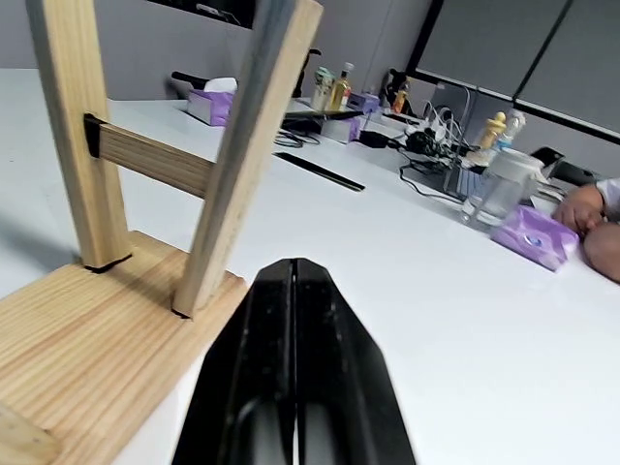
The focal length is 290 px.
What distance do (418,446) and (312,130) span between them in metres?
0.839

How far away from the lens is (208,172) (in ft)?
0.584

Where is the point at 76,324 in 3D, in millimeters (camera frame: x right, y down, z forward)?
(-157, 52, 203)

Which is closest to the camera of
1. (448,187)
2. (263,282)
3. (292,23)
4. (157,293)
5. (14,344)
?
(263,282)

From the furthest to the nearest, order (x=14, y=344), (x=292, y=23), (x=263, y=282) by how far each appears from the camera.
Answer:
(x=14, y=344), (x=292, y=23), (x=263, y=282)

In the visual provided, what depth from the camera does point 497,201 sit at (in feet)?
1.933

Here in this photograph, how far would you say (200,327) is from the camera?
227mm

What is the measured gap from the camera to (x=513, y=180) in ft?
1.835

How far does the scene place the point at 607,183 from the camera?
2.365 ft

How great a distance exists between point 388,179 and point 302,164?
0.735 feet

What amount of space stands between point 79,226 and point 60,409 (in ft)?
0.404

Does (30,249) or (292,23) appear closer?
(292,23)

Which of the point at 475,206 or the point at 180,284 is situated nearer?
the point at 180,284

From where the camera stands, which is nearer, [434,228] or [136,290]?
[136,290]

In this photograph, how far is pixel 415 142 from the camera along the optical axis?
982mm

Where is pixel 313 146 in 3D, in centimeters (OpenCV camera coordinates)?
(2.4, -27.3, 78.3)

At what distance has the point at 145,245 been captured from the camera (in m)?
0.282

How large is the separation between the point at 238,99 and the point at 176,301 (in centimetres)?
15.3

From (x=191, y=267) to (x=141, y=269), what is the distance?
0.078 metres

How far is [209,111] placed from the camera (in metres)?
0.695

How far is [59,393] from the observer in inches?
6.66

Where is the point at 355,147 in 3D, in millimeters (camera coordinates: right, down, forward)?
(153, -306, 886)

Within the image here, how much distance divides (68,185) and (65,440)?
15.6 centimetres
